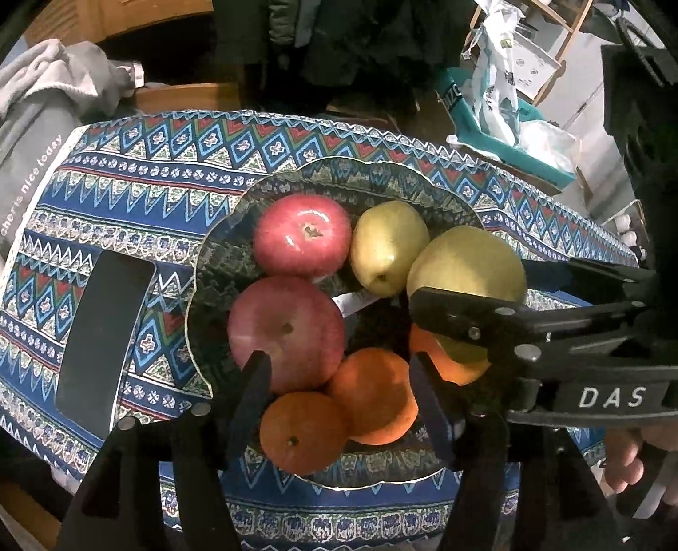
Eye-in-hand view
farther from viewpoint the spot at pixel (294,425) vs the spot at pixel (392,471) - The spot at pixel (392,471).
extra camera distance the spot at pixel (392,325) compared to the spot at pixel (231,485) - 7.8 cm.
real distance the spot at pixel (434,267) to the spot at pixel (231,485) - 18.8 cm.
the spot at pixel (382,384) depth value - 14.4 cm.
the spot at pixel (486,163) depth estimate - 27.6 cm.
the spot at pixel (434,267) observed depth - 12.6 cm.
